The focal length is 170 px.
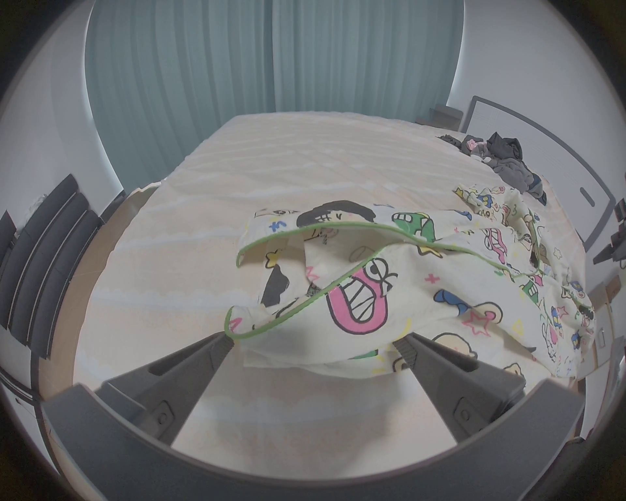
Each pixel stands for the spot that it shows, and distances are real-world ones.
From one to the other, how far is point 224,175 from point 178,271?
7.77 inches

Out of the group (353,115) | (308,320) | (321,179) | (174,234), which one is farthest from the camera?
(353,115)

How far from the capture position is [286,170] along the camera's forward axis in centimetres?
26.6

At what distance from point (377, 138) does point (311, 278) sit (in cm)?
54.1

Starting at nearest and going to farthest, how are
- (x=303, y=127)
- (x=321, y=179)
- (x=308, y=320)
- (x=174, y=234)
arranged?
(x=308, y=320), (x=174, y=234), (x=321, y=179), (x=303, y=127)

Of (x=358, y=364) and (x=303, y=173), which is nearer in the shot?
(x=358, y=364)

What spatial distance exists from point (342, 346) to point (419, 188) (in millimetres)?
283

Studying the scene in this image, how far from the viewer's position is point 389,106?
3.619 feet

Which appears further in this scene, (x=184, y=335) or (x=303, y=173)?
(x=303, y=173)

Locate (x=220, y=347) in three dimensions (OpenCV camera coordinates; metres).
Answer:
(-0.049, 0.052, 0.075)

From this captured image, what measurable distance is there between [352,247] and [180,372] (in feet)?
0.370

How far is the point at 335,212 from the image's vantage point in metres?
0.096

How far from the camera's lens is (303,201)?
0.679ft

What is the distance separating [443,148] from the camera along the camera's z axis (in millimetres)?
487

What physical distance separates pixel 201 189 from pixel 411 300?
12.08 inches

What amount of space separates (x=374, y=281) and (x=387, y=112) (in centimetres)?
173.4

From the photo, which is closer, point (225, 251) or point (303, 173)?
point (225, 251)

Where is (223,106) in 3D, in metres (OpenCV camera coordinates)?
(-0.660, -1.066, 0.917)

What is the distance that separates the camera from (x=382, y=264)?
0.089 m

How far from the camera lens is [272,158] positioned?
1.000ft

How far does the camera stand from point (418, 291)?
0.281ft

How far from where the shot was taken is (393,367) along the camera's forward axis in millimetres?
89

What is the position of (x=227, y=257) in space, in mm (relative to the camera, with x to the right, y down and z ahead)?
(-79, 6, 147)
